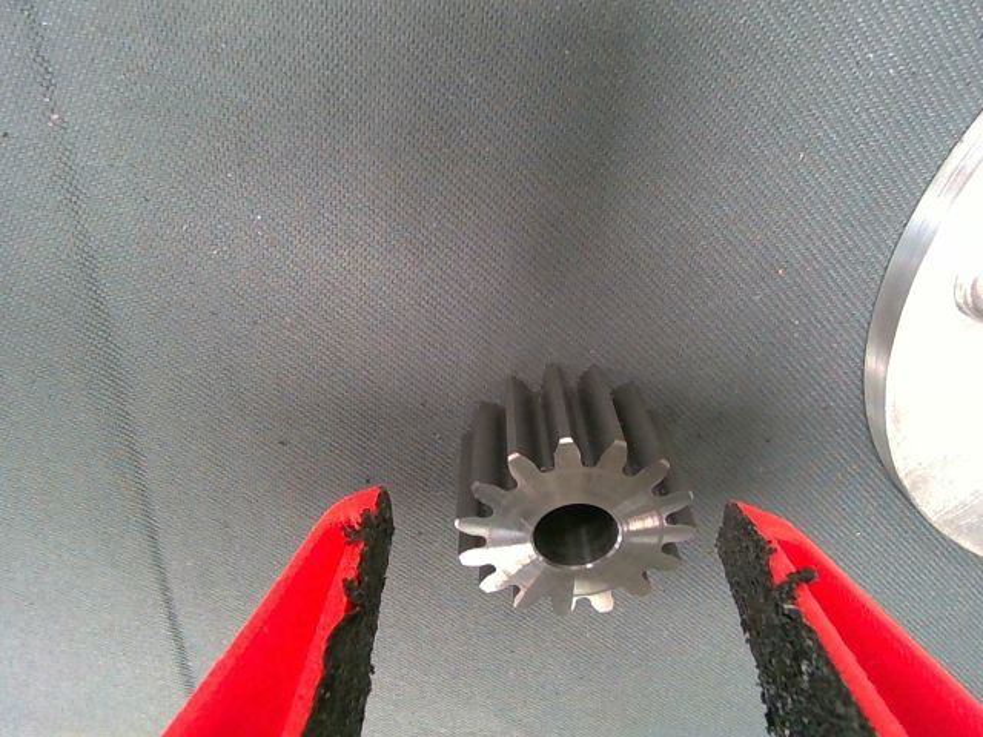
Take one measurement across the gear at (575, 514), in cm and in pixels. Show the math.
Real size ≈ 4.6 cm
Opposite edges: (565, 614), (590, 369)
Apparent size = sqrt((590 - 565)^2 + (614 - 369)^2) = 246 px
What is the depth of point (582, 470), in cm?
9.6
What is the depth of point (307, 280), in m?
0.105
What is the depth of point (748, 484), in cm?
13.0
